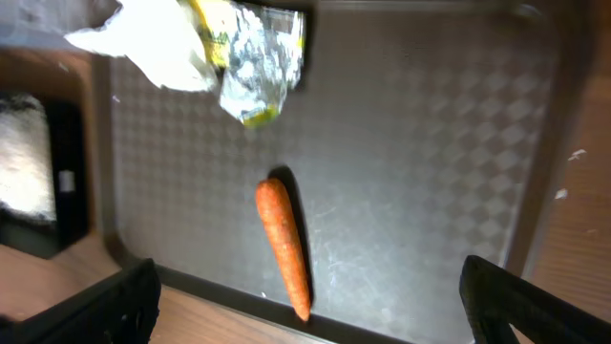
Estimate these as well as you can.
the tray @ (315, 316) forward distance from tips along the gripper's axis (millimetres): 139
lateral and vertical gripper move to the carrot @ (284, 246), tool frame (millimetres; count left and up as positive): (16, -97)
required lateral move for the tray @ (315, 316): right
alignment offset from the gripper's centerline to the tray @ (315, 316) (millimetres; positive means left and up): (-11, -178)
